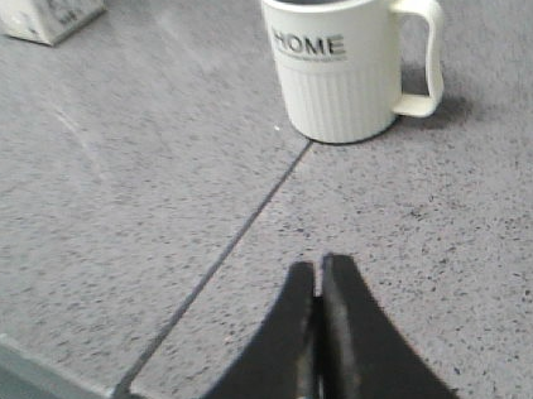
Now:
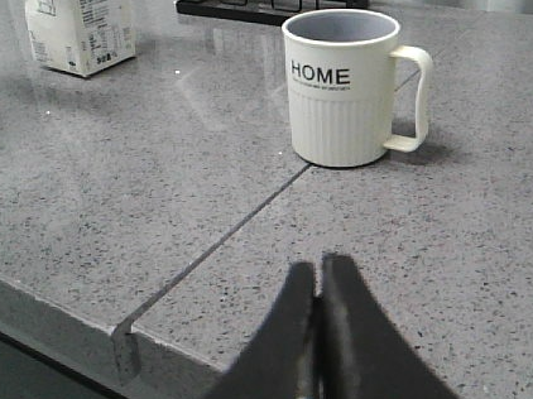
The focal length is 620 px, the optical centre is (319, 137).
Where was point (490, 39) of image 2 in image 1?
out of view
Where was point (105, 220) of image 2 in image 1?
[90, 242]
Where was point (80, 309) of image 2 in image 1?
[73, 368]
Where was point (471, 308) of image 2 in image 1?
[513, 329]
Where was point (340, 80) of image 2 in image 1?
[333, 49]
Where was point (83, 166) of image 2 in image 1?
[61, 169]
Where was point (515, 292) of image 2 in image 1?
out of view
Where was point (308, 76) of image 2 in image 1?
[296, 48]
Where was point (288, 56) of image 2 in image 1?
[267, 22]
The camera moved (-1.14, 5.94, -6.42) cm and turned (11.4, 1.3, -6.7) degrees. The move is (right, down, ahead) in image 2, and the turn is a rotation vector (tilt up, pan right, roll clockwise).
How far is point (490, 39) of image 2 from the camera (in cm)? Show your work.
Same point in image 1: out of view, so can't triangulate
Estimated depth ≈ 69.4 cm
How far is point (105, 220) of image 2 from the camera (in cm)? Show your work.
Same point in image 1: (90, 242)
Lens distortion: small
Corrected for the turn = (90, 242) rotated by (-11.4, -1.3, 6.7) degrees = (43, 346)
Disparity in y = 346 - 220 = 126 px
Pixels from centre = 346 - 137 = 209 px
Depth = (focal length · move down - pixels from centre · move ahead) / disparity = (620 · 5.94 - 209 · (-6.42)) / 126 = (3682.8 - (-1341.78)) / 126 = 5024.58 / 126 = 39.9 cm
